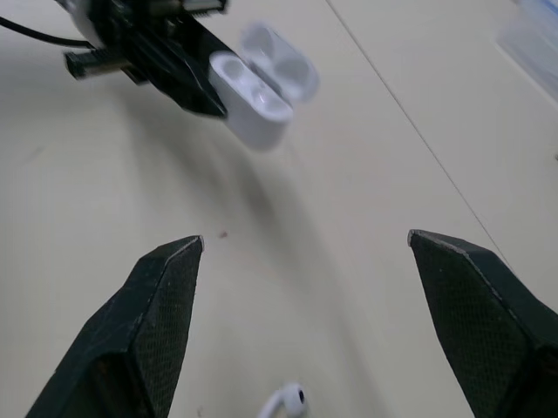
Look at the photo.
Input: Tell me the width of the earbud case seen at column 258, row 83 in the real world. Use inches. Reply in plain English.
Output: Width-wise, the earbud case seen at column 258, row 83 comes in at 1.9 inches.
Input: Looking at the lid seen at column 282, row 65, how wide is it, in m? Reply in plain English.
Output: To fit around the lid seen at column 282, row 65, the fingers should spread 0.021 meters.
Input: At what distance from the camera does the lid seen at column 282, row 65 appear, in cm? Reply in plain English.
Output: The lid seen at column 282, row 65 has a depth from the camera of 16.9 centimeters.
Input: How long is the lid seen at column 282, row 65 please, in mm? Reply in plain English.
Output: End to end, the lid seen at column 282, row 65 spans about 50 millimeters.
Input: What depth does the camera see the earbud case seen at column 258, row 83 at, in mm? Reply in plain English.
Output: From the viewpoint of this photo, the earbud case seen at column 258, row 83 is 164 millimeters away.
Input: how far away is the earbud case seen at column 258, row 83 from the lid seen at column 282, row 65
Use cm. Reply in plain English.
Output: The 3D distance between the lid seen at column 282, row 65 and the earbud case seen at column 258, row 83 comes to 1.6 centimeters.
